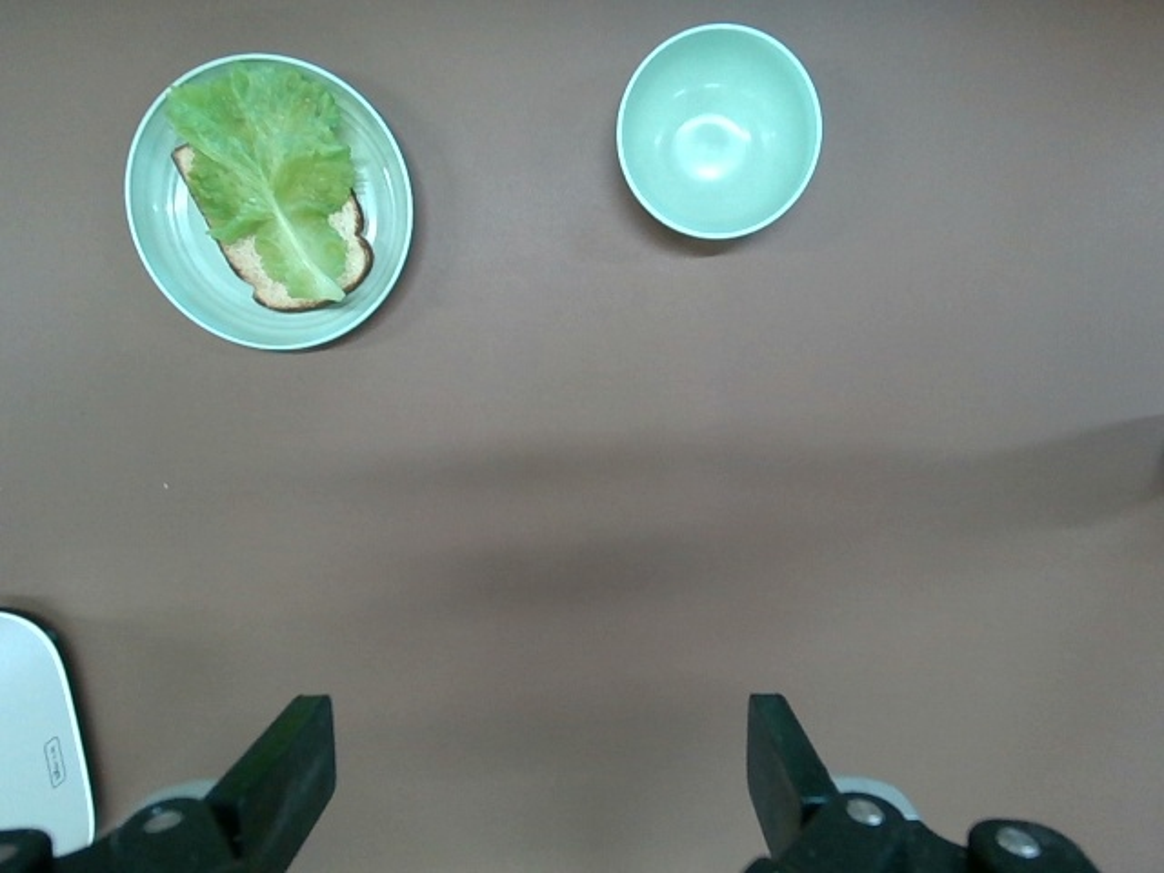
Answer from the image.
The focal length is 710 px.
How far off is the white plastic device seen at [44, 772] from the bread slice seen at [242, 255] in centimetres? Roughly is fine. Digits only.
42
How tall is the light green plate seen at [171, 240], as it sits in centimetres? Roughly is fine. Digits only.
3
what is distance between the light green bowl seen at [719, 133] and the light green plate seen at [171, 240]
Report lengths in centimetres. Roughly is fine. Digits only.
40
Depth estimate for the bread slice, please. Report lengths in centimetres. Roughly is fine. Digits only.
50
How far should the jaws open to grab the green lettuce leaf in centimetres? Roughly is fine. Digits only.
11
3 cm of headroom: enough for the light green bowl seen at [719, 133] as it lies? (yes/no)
No
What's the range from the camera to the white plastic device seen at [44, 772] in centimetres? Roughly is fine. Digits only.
54
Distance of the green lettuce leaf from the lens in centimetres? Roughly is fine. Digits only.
47
